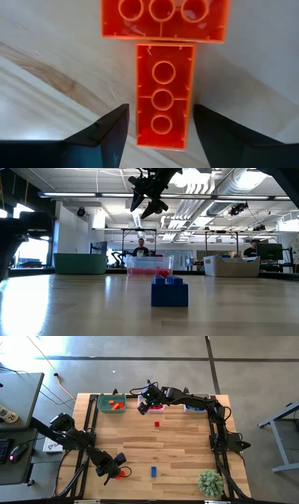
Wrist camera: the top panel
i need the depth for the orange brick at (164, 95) Approx. 3.7 inches
